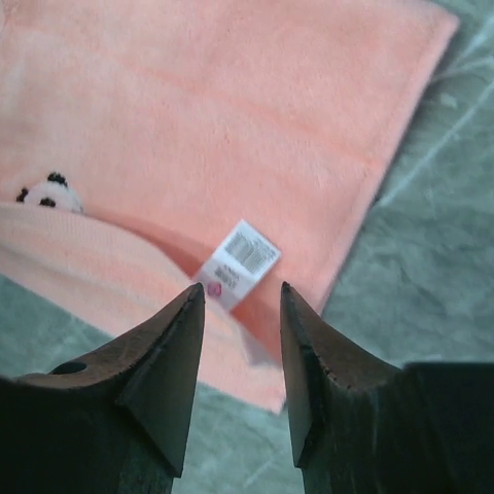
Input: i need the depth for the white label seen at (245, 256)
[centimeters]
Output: 23.1 centimeters.
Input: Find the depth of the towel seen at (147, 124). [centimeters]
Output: 24.0 centimeters.
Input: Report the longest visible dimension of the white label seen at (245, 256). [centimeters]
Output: 4.7 centimeters.
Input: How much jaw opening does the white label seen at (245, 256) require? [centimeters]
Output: 3.1 centimeters.
